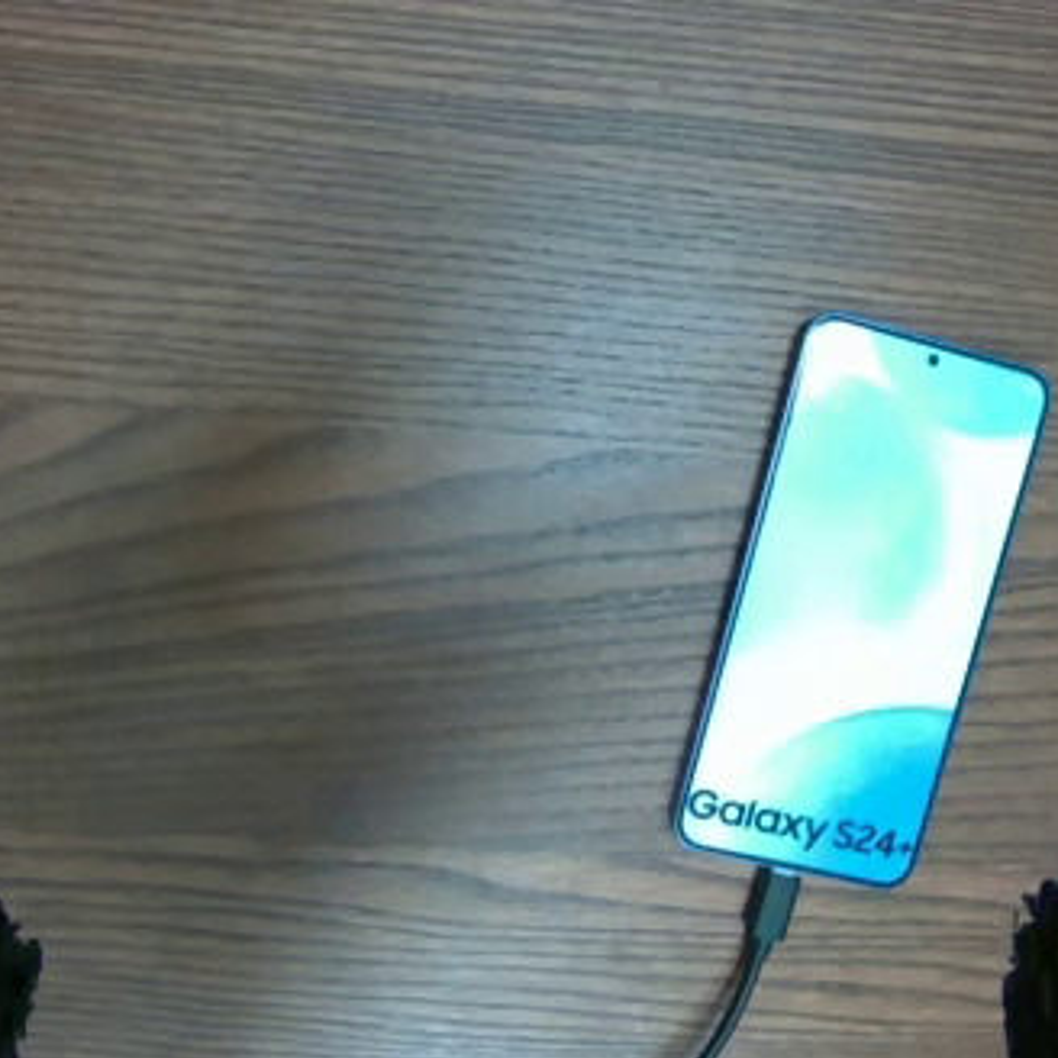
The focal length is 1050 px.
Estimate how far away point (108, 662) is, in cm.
29.2
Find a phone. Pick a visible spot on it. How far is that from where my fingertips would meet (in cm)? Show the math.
Where the fingertips would meet: at (522, 953), depth ~ 9.5 cm
Phone: at (911, 417), depth ~ 29.8 cm
Forward = object depth - fingertip depth = 29.8 - 9.5 = 20.3 cm
Right of the fingertips ~ 10.9 cm
Down from the fingertips ~ -8.1 cm
Straight-line distance = sqrt(forward**2 + right**2 + down**2) = sqrt(20.3**2 + 10.9**2 + (-8.1)**2) = 24.4 cm
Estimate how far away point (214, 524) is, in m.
0.291
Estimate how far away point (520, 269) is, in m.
0.291
